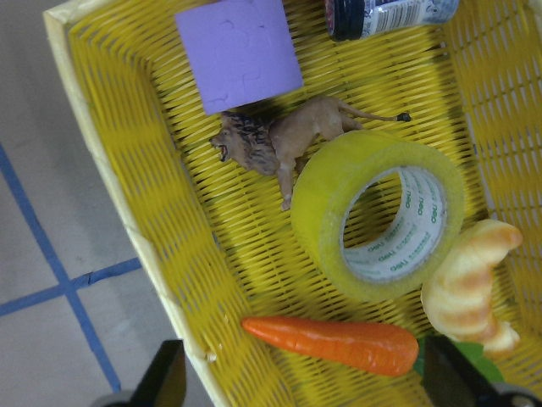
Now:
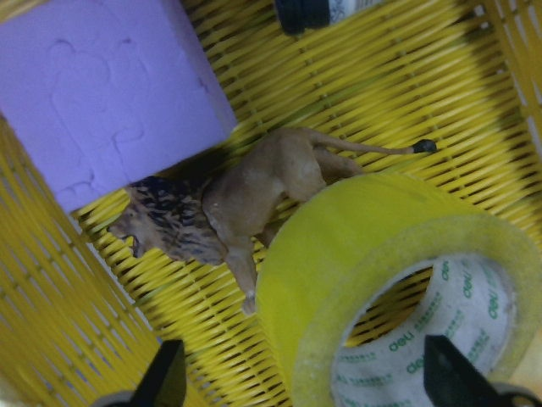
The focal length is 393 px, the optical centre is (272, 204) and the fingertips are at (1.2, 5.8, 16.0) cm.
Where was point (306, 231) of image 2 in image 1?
[333, 151]
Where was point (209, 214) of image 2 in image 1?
[273, 139]
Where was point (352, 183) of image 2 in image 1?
[360, 132]
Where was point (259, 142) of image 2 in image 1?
[305, 103]
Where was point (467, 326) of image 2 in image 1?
[417, 233]
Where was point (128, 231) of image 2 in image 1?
[222, 142]
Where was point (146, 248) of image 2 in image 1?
[230, 156]
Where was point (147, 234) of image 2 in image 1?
[234, 146]
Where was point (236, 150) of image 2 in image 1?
[288, 108]
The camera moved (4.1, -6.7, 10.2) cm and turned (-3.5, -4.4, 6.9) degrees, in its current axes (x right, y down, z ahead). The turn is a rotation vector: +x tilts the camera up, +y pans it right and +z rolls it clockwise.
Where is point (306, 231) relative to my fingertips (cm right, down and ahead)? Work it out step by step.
In image 1: (333, 151)
Lens distortion: small
With the camera's turn undone = (333, 151) rotated by (3.5, 4.4, -6.9) degrees = (357, 116)
Parallax in y = 116 - 231 = -115 px
Pixels from centre = 116 - 204 = -88 px
Depth = (focal length × move down - pixels from centre × move ahead) / parallax = (393 × (-6.7) - (-88) × 10.2) / (-115) = (-2633.1 - (-897.6)) / (-115) = -1735.5 / (-115) = 15.1 cm
Right of the camera = (x - centre x) × depth / focal length = (306 - 272) × 15.1 / 393 = 1.3 cm
Down from the camera = (y - centre y) × depth / focal length = (231 - 204) × 15.1 / 393 = 1.0 cm
From the fingertips = (right, down, depth) - fingertips = (1.3, 1.0, 15.1) - (1.2, 5.8, 16.0) = (0.1, -4.8, -0.9) cm
If I closed now, would that point be between the fingertips? no
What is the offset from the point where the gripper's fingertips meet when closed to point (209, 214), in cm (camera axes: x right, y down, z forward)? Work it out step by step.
In image 1: (273, 139)
Lens distortion: small
With the camera's turn undone = (273, 139) rotated by (3.5, 4.4, -6.9) degrees = (294, 112)
Parallax in y = 112 - 214 = -102 px
Pixels from centre = 112 - 204 = -92 px
Depth = (focal length × move down - pixels from centre × move ahead) / parallax = (393 × (-6.7) - (-92) × 10.2) / (-102) = (-2633.1 - (-938.4)) / (-102) = -1694.7 / (-102) = 16.6 cm
Right of the camera = (x - centre x) × depth / focal length = (209 - 272) × 16.6 / 393 = -2.7 cm
Down from the camera = (y - centre y) × depth / focal length = (214 - 204) × 16.6 / 393 = 0.4 cm
From the fingertips = (right, down, depth) - fingertips = (-2.7, 0.4, 16.6) - (1.2, 5.8, 16.0) = (-3.9, -5.4, 0.6) cm
If I closed now, would that point be between the fingertips? no
